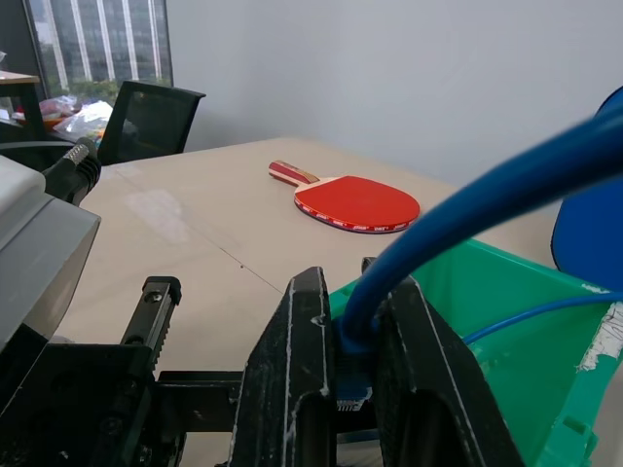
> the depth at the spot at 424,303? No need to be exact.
7cm
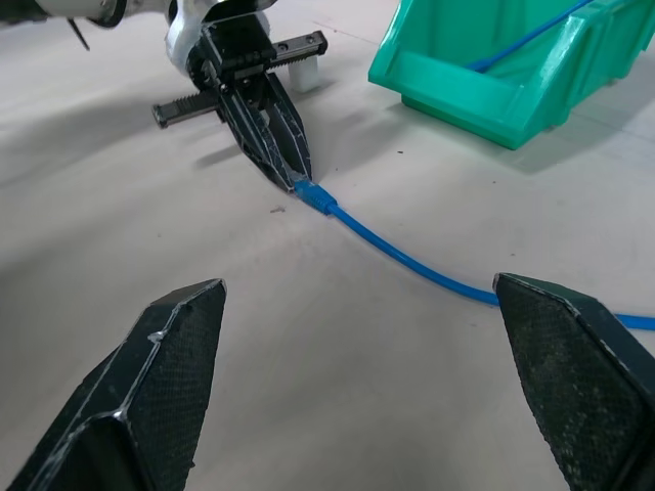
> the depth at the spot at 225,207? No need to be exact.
23cm
